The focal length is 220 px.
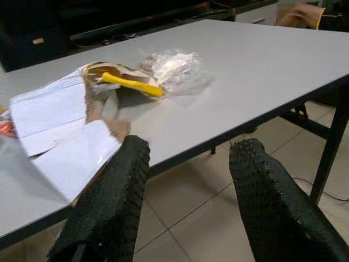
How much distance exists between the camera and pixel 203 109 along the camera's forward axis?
1.060 feet

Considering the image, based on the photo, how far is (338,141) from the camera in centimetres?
57.9

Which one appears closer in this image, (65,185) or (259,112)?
(65,185)

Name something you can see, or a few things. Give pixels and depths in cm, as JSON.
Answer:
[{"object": "carton", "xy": [60, 131], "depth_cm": 26.8}]

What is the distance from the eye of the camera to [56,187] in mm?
226

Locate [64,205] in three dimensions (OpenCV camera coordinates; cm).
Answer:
(-11.0, 7.7, 21.8)

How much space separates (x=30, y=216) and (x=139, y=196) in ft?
0.644

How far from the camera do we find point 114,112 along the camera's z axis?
0.353 meters

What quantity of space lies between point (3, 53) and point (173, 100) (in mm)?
1112

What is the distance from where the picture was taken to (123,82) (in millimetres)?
322

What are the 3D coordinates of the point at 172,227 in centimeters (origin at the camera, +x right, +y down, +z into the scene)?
(-1.2, 40.9, 90.8)

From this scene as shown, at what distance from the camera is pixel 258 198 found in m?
0.074

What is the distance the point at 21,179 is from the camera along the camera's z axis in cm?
25.8

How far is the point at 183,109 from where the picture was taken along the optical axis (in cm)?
33.2

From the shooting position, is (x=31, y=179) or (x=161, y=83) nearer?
(x=31, y=179)

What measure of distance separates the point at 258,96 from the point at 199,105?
0.089 meters

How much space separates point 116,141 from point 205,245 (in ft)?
2.479

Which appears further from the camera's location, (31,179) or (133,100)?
(133,100)
